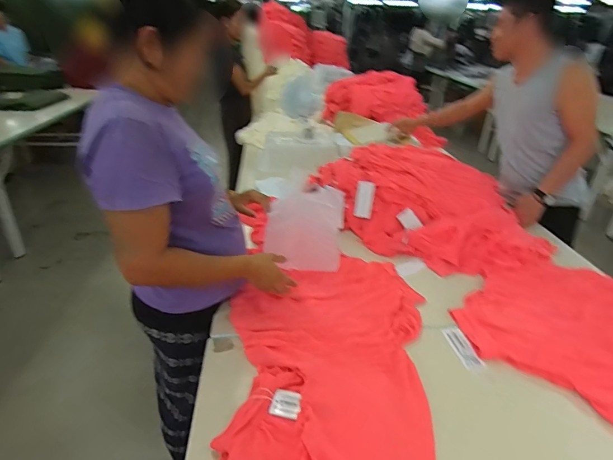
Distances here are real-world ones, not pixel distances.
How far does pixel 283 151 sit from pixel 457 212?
0.902 m

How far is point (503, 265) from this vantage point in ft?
3.619

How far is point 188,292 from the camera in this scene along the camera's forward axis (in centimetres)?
89.0

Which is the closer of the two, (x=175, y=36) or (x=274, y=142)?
(x=175, y=36)

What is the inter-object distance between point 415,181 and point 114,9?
93.2 centimetres

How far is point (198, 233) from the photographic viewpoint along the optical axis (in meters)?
0.834

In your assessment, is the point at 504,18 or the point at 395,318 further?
the point at 504,18

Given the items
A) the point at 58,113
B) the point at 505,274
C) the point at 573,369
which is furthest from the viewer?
the point at 58,113

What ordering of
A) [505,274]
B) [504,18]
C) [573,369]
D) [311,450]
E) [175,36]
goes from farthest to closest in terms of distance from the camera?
1. [504,18]
2. [505,274]
3. [573,369]
4. [175,36]
5. [311,450]

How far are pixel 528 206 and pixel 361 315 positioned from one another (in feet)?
2.777

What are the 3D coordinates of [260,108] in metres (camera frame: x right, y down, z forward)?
(-0.313, -0.836, 2.565)

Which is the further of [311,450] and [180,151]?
[180,151]

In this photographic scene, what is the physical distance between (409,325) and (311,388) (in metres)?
0.315

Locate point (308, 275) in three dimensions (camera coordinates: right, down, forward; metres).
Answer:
(0.005, 0.125, 1.022)

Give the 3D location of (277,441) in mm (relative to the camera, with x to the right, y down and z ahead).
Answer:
(-50, 358, 634)

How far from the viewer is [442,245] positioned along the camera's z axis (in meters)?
1.147

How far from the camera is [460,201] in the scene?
1.227 m

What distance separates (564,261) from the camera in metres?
1.121

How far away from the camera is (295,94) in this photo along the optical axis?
1.722 meters

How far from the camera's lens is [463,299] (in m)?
1.002

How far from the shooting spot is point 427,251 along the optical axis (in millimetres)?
1150

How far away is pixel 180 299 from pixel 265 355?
250 mm

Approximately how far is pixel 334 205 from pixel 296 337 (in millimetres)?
372
